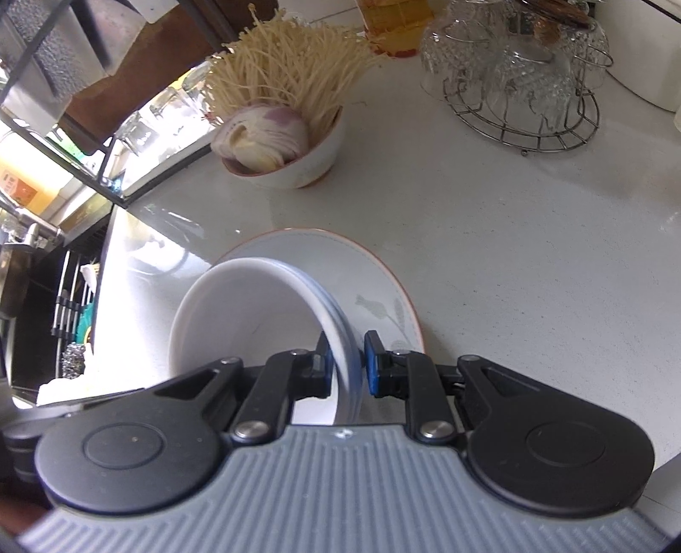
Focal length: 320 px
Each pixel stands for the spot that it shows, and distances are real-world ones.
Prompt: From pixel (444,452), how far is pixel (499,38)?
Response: about 24.6 centimeters

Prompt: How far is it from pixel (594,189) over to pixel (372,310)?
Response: about 21.6 centimeters

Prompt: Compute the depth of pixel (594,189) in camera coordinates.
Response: about 20.0 centimeters

